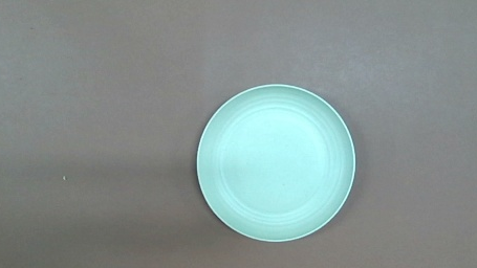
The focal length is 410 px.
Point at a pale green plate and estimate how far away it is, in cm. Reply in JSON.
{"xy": [276, 150], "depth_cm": 58.7}
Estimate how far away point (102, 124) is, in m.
0.587
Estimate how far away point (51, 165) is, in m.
0.598
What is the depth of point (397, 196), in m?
0.601
